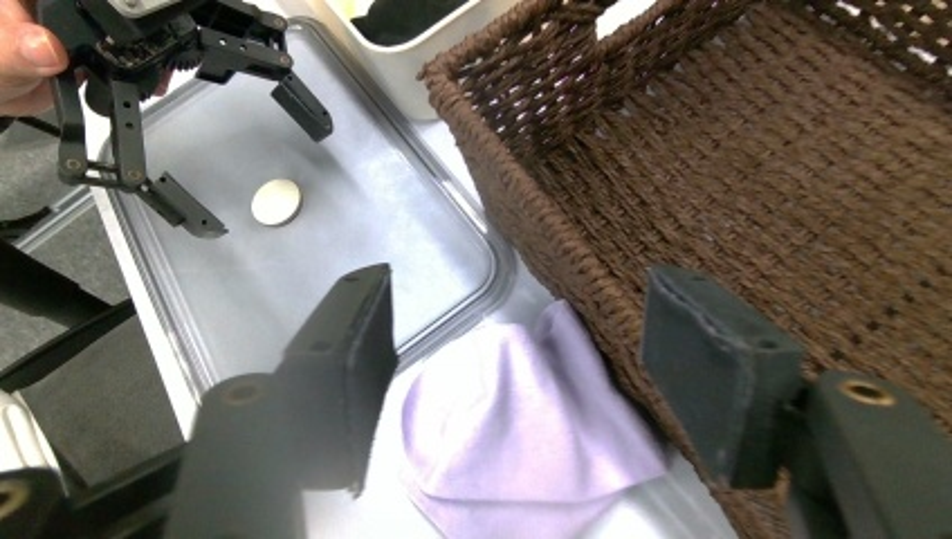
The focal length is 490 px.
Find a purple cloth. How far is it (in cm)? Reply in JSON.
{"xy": [531, 445], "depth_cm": 25.3}
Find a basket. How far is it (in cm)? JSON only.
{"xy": [715, 142], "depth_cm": 29.4}
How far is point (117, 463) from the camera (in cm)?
39.9
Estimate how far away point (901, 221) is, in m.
0.260
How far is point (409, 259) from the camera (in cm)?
30.3
